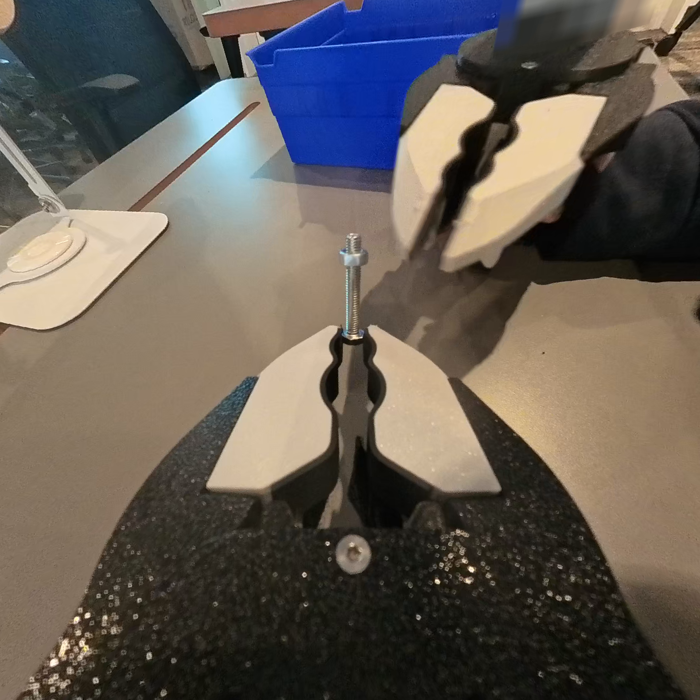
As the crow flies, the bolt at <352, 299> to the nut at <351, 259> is 16mm.
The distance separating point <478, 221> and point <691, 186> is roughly 181mm.
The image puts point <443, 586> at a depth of 46mm.
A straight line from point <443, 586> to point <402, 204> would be 110mm long.
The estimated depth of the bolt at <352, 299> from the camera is 117mm.
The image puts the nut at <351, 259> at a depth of 108mm.
